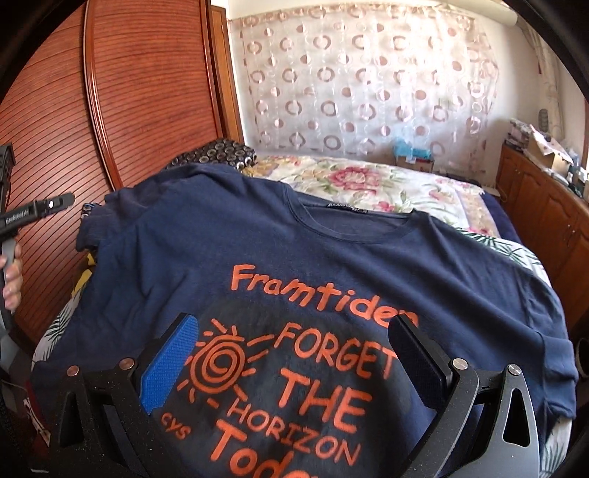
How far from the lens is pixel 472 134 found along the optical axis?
1175mm

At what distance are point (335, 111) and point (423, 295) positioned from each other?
1.842 meters

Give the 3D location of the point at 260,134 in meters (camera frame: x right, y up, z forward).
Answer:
(-0.307, 1.126, 1.954)

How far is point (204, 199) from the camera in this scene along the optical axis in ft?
0.963

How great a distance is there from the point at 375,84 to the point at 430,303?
1.818m

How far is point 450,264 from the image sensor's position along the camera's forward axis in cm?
19.9

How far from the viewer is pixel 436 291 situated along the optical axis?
0.176 meters

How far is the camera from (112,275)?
220 millimetres

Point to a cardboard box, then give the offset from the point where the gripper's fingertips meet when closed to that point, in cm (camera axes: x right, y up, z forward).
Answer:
(414, 160), offset (86.3, 70.0, 125.1)

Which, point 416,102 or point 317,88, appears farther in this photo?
point 317,88

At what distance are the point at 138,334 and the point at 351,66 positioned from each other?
76.98 inches

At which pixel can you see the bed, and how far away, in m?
[387,184], 0.956 m

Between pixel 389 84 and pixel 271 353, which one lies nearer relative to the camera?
pixel 271 353

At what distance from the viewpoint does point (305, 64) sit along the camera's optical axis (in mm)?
1385

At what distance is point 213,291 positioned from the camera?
0.686ft

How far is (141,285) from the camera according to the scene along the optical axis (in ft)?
0.709

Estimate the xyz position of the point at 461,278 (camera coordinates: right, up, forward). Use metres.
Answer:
(0.165, -0.025, 0.181)

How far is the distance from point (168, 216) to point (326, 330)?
237mm
